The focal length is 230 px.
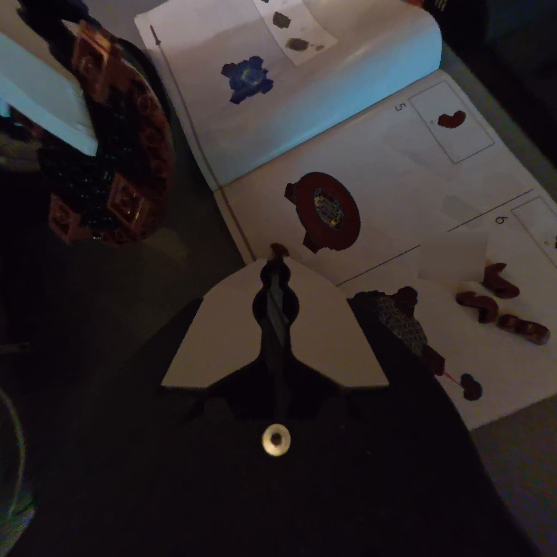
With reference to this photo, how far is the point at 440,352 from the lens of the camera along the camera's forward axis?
0.13 metres

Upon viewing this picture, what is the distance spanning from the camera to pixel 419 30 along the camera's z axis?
14.7 centimetres

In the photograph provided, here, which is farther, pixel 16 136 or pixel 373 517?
pixel 16 136

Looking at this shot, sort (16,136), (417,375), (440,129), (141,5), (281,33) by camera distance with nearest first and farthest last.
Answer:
(417,375), (16,136), (440,129), (281,33), (141,5)

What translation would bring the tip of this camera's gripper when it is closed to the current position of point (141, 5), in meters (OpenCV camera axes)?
(-0.124, -0.239, 0.071)

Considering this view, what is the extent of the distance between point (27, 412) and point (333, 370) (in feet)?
0.72

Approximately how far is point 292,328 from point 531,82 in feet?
0.63

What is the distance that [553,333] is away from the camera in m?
0.12

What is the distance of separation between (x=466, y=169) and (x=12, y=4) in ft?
0.74

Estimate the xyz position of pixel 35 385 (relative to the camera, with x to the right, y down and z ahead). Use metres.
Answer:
(-0.169, 0.075, 0.163)

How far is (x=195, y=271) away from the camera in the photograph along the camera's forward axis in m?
0.16

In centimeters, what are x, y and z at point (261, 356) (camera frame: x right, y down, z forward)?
(-0.5, 2.4, 7.1)

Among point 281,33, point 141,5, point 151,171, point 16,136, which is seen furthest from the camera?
point 141,5

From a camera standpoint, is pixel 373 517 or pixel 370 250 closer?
pixel 373 517

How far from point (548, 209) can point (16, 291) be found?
0.36m

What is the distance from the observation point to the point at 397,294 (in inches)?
5.44

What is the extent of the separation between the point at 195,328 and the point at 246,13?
0.26 metres

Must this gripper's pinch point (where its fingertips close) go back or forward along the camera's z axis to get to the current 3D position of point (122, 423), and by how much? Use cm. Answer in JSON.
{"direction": "back", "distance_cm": 8.8}

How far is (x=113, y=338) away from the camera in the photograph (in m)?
0.16

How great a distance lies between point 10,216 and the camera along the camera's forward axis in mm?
189

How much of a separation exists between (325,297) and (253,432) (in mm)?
57

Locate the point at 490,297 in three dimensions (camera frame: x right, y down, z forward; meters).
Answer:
(0.118, 0.010, 0.130)

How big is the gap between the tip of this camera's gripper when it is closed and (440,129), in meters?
0.14

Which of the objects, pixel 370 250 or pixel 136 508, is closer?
pixel 136 508

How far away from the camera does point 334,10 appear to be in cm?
17.9

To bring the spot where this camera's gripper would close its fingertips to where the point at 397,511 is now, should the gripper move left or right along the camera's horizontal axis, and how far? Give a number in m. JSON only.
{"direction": "right", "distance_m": 0.022}

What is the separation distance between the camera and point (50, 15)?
11.5 cm
